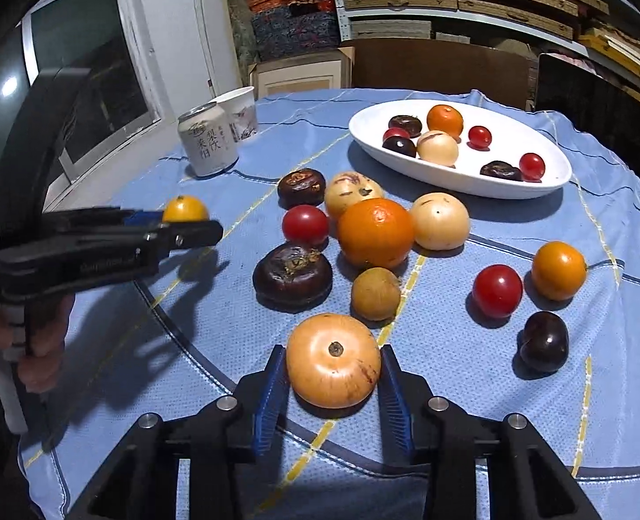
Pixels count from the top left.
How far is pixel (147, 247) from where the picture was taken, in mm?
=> 101 mm
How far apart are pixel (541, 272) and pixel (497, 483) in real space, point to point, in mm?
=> 128 mm
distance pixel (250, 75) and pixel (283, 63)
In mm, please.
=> 229 mm
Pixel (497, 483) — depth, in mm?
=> 43 mm
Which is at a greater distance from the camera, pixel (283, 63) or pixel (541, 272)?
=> pixel (283, 63)
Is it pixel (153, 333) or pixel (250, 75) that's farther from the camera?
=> pixel (250, 75)
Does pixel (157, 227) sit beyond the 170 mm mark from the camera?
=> nope
